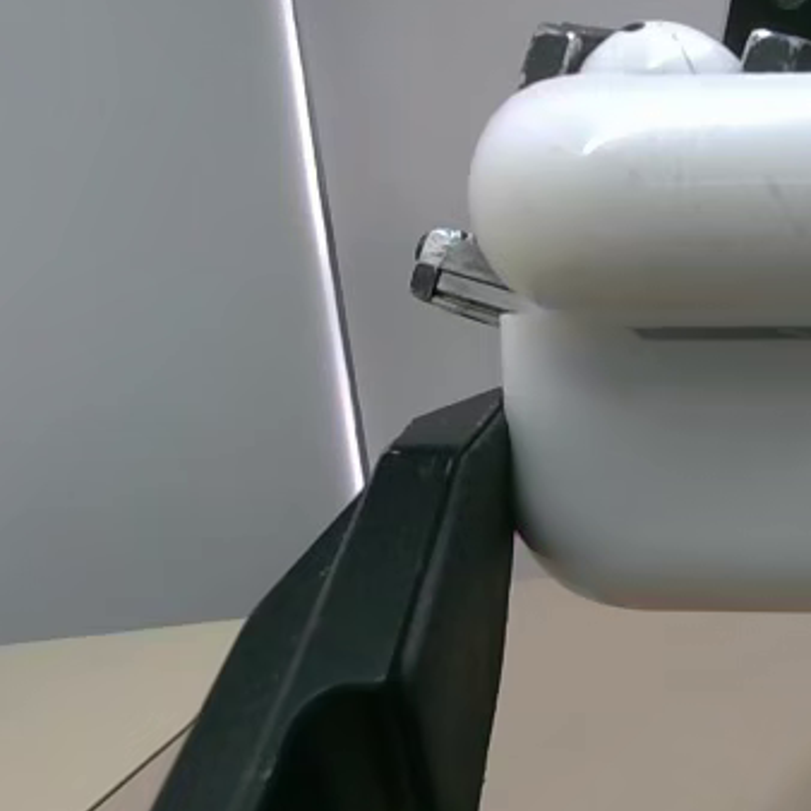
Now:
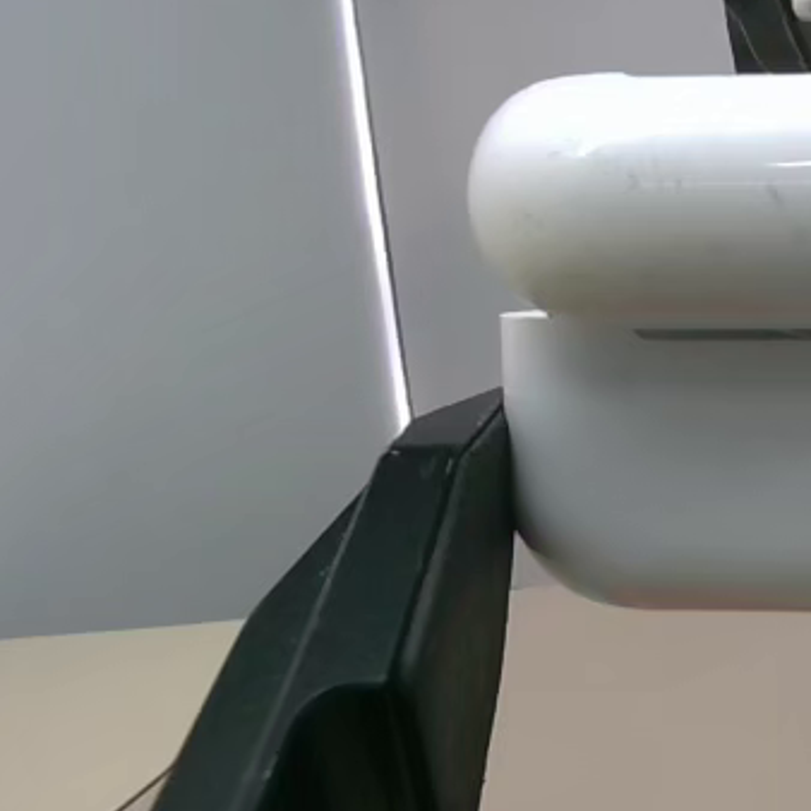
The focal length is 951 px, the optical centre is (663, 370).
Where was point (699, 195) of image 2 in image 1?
moved
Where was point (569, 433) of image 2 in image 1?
moved
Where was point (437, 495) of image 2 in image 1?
on the gripper
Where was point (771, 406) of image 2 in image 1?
moved
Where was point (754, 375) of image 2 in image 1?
moved
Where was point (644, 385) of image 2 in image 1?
moved
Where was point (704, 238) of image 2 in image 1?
moved
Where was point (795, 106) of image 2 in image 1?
on the gripper
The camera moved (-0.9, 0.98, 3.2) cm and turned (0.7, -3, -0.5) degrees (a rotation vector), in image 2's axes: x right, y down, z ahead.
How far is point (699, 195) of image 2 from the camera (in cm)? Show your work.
In image 1: it moved, so can't triangulate
Depth by eye ≈ 7.3 cm
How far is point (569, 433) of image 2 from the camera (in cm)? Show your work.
In image 1: it moved, so can't triangulate
Depth by eye ≈ 8.8 cm
